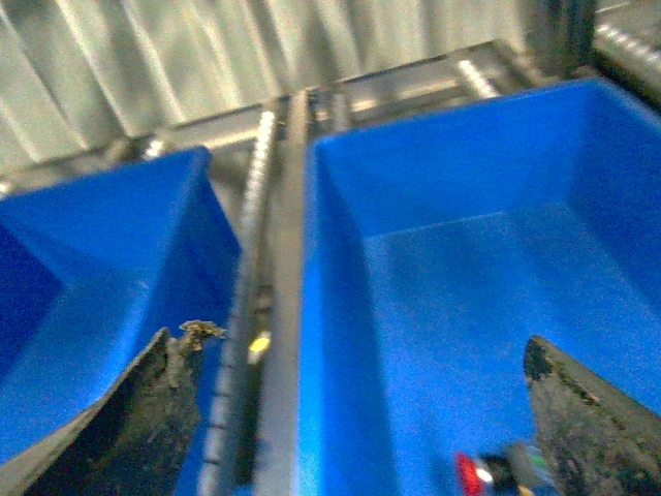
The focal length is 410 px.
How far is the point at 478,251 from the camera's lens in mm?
538

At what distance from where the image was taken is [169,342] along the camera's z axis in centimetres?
9.1

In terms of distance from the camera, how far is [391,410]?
40.6cm

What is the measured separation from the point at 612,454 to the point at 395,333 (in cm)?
41.1

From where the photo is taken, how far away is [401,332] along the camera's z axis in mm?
477

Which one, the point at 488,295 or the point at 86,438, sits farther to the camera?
the point at 488,295

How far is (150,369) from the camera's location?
0.081 meters

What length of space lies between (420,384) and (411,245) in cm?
21.1

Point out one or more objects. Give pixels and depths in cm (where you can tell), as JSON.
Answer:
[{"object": "red button", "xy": [470, 478], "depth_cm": 31.0}, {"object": "blue box", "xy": [341, 269]}]

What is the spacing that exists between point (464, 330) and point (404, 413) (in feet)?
0.395

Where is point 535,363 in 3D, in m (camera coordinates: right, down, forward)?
(0.047, 0.025, 0.093)

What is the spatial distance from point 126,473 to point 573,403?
84mm

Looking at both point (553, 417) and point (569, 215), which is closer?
point (553, 417)

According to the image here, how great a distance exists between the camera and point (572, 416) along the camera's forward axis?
0.264ft

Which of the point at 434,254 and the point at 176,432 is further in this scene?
the point at 434,254

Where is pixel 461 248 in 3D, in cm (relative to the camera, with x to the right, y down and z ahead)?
(17.4, -0.5, 54.9)

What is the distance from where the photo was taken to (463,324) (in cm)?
46.6

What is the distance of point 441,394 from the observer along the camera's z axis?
408 mm
